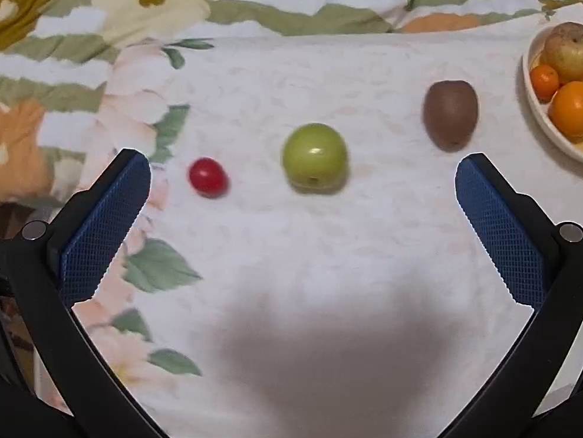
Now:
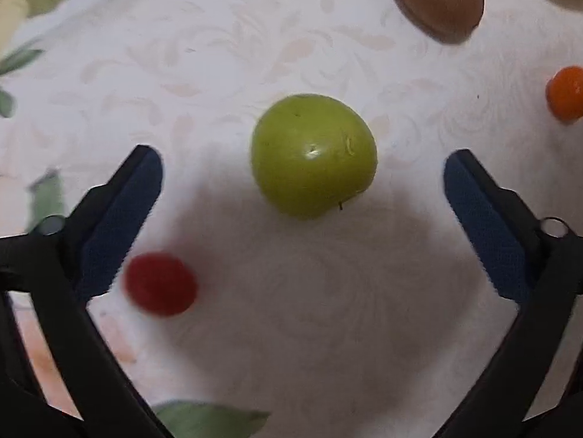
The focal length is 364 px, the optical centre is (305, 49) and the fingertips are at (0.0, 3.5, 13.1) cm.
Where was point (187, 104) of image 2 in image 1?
[275, 110]
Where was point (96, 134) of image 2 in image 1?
[222, 100]
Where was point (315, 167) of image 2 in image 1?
[309, 158]
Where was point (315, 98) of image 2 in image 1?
[329, 129]
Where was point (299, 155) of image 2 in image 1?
[305, 149]
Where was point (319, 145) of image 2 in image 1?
[317, 149]
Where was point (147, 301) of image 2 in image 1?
[194, 182]
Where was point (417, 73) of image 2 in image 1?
[407, 155]
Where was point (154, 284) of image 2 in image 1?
[203, 176]
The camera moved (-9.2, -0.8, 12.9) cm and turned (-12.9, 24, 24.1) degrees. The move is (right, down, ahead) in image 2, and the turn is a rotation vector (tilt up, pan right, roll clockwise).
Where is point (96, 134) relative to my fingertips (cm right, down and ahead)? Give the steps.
Same point in image 1: (222, 100)
Lens distortion: too large to triangulate
Depth: about 16.8 cm
Right of the camera: about -11.2 cm
Down from the camera: about 4.6 cm
From the fingertips = (right, down, depth) - fingertips = (-11.2, 4.6, 16.8) - (0.0, 3.5, 13.1) = (-11.2, 1.1, 3.7) cm
Is that point where the fingertips would close? no
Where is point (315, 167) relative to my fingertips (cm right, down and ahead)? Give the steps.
Same point in image 1: (309, 158)
Lens distortion: small
With the camera's turn undone = (309, 158) rotated by (12.9, -24, -24.1) degrees = (185, 100)
Shift in x = 185 - 315 = -130 px
Pixels from centre = 185 - 305 = -120 px
Depth = (focal length * move right - pixels from centre * move ahead) / shift = (364 * (-9.2) - (-120) * 12.9) / (-130) = (-3348.8 - (-1548)) / (-130) = -1800.8 / (-130) = 13.9 cm
Right of the camera: about 0.4 cm
Down from the camera: about 4.7 cm
From the fingertips = (right, down, depth) - fingertips = (0.4, 4.7, 13.9) - (0.0, 3.5, 13.1) = (0.4, 1.2, 0.8) cm
Is that point where the fingertips would close? maybe
